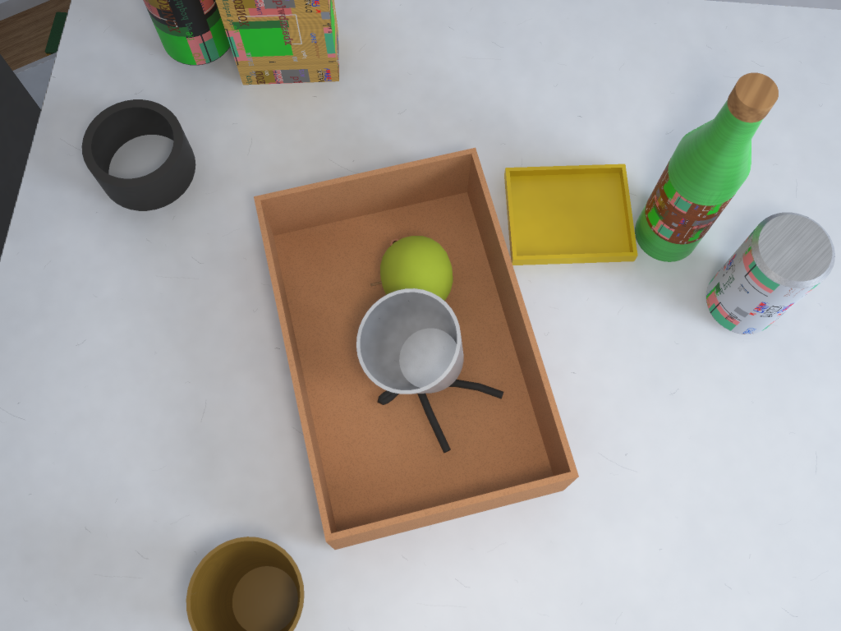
### What distance is the bottle at (705, 172) from the camera at? Give it in inches.
26.1 inches.

### How far is the can at (770, 273) from me, looking through this camera? Give it in inches.
26.3 inches.

### farther from camera: the cup at (411, 343) or the point at (573, 11)?
The point at (573, 11).

### how far apart the can at (770, 273) and the bottle at (705, 172)
Give it in inches.
3.7 inches.

### What is the distance between the camera and the point at (285, 200)? Give it in inches.
29.6 inches.

### what depth is the point at (654, 200) at
Give it in inches.
29.4 inches.

### Give me the range from the camera to the point at (670, 301). Give it in inches.
31.1 inches.

